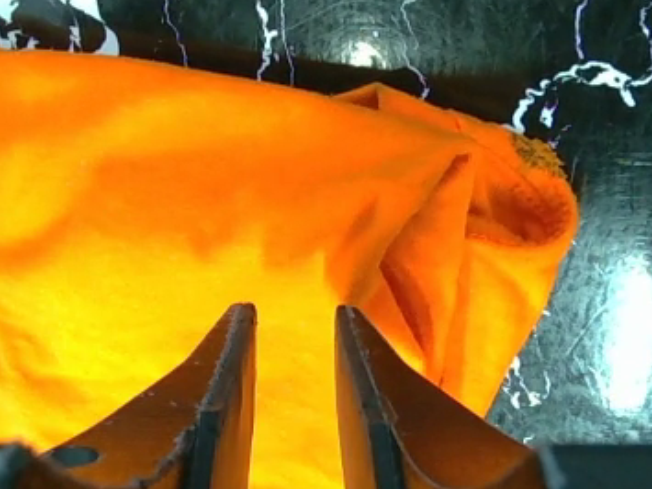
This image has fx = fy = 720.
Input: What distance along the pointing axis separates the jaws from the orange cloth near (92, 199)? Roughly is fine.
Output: Approx. 5 cm.
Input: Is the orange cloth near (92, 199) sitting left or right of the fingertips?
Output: Left.
